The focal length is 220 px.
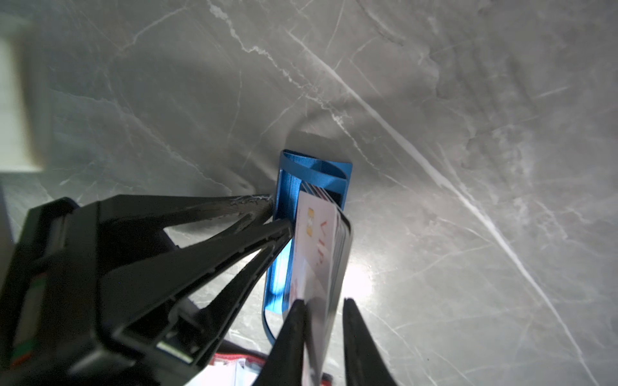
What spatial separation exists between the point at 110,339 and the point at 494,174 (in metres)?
0.189

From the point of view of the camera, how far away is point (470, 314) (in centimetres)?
15.0

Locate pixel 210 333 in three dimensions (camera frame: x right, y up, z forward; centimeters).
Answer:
(-5.4, -6.9, 11.2)

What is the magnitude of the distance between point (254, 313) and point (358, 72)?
179 millimetres

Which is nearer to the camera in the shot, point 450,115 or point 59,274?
point 59,274

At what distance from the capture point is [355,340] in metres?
0.070

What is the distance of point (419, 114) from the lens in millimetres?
125

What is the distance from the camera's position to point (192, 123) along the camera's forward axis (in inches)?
5.66

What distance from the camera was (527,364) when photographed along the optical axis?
15.4 cm

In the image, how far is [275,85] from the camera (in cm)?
13.1

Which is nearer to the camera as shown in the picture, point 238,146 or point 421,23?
point 421,23

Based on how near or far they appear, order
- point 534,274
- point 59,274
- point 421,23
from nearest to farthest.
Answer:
point 59,274
point 421,23
point 534,274

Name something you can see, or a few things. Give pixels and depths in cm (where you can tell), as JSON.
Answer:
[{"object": "white VIP card", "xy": [313, 240]}, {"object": "small blue card rack", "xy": [288, 201], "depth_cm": 14.1}]

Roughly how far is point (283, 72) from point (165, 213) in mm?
97

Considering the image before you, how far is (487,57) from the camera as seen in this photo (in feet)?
0.374

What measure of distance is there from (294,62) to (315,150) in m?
0.049

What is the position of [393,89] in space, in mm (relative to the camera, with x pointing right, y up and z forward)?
(44, 53, 123)

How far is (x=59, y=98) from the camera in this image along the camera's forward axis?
15.3 cm
